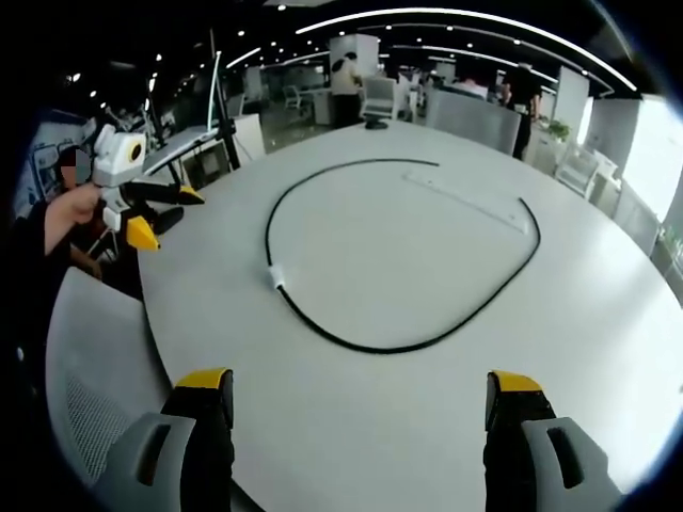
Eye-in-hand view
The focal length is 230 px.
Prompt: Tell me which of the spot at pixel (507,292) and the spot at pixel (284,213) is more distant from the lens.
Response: The spot at pixel (284,213).

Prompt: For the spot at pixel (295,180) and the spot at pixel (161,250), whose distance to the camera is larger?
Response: The more distant is the spot at pixel (295,180).

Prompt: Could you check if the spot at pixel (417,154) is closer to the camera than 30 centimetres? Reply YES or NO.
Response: NO

